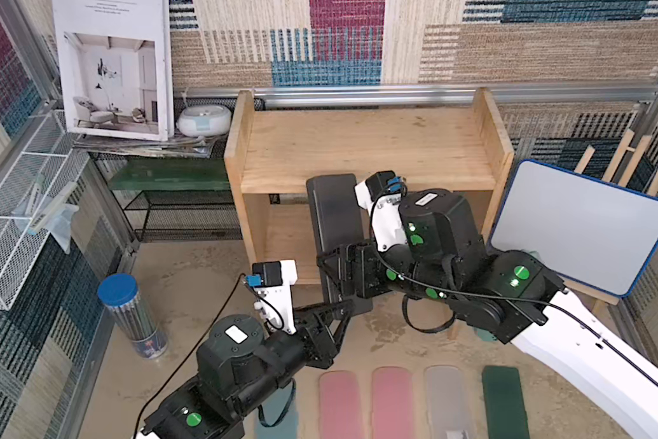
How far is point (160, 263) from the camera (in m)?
1.193
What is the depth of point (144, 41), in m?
0.793
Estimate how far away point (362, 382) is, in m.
0.973
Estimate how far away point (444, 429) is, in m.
0.896
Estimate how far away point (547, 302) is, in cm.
45.8
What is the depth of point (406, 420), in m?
0.922
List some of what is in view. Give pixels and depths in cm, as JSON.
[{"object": "translucent white pencil case", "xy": [452, 429], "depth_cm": 89.6}, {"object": "dark green pencil case", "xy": [508, 417], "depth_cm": 91.7}, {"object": "white round device", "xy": [202, 120], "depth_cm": 87.6}, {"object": "black wire mesh rack", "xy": [153, 215], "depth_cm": 119.5}, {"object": "Inedia magazine", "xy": [115, 12], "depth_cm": 77.2}, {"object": "clear pencil tube blue cap", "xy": [119, 292], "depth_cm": 86.6}]
